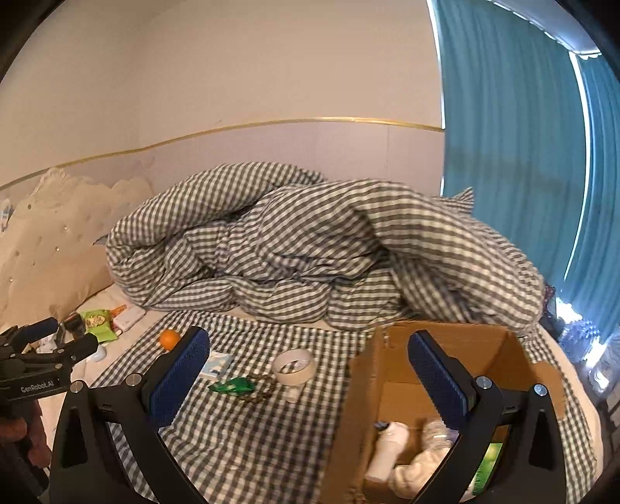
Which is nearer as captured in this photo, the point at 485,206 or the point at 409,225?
the point at 409,225

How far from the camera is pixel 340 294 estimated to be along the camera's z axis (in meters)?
0.555

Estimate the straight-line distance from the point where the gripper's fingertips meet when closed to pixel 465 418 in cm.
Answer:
9.2

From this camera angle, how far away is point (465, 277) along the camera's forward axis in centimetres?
32.8

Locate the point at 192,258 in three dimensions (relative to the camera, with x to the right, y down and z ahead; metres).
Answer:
(-0.324, -0.005, 0.607)

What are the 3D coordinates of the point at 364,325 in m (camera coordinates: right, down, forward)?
(0.125, 0.148, 0.527)

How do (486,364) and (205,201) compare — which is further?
(205,201)

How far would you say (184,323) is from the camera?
568 mm

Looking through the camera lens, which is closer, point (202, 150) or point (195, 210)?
point (195, 210)

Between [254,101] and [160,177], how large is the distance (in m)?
0.883

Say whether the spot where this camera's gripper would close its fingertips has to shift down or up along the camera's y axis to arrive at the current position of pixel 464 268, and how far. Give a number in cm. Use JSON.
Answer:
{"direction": "up", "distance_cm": 2.4}

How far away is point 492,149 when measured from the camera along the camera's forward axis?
1.050m

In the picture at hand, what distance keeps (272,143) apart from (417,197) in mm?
1115

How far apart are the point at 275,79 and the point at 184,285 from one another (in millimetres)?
1220

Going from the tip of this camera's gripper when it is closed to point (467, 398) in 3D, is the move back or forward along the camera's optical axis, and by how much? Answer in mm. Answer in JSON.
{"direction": "back", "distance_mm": 72}

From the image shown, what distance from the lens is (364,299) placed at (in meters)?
0.529

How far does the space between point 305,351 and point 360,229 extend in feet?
0.887

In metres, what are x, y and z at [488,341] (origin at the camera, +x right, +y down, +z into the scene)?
(0.305, 0.139, 0.307)

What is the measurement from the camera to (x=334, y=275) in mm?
524

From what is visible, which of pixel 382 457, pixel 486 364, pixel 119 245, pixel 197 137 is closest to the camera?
pixel 382 457

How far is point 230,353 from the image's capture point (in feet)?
1.603

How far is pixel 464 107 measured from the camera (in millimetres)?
984

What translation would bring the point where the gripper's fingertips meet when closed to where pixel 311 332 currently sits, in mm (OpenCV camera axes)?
(2, 132, 413)

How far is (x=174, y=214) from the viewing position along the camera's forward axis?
1.674 feet

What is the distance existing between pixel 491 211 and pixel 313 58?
1.444 metres

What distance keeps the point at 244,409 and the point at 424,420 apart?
1.040 ft

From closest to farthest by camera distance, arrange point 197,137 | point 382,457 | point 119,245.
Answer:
point 382,457
point 119,245
point 197,137
